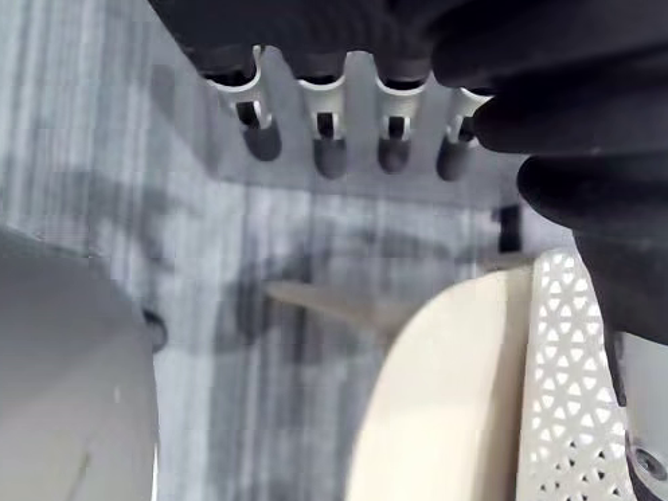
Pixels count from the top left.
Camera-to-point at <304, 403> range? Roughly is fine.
24 in.
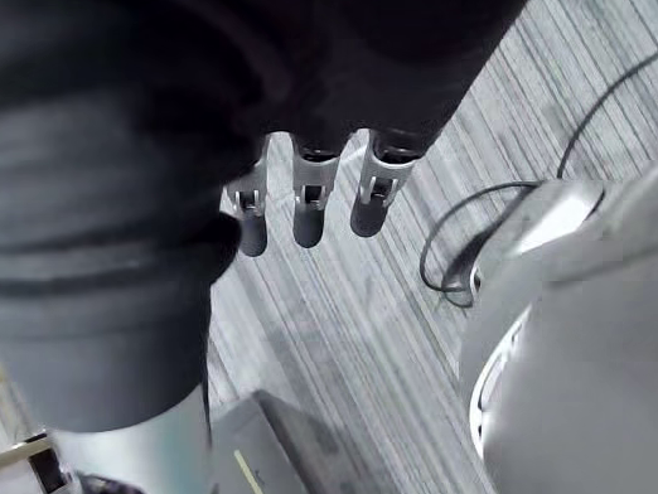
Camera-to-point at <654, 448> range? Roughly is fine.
6 in.
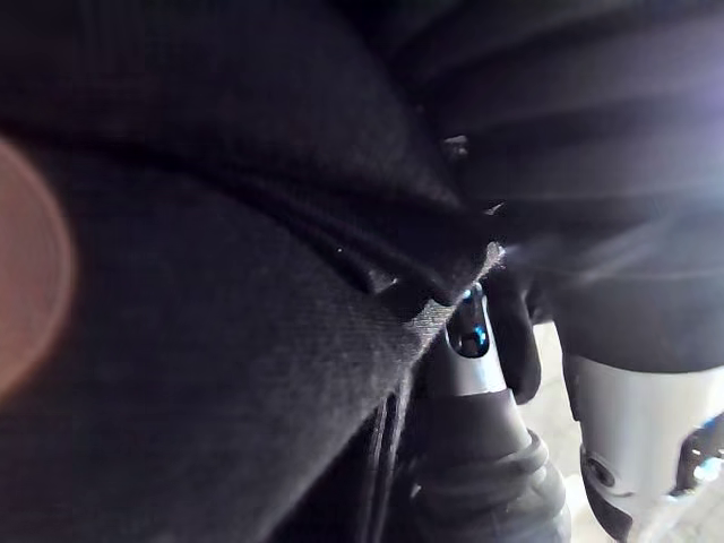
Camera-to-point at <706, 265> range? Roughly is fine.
4 in.
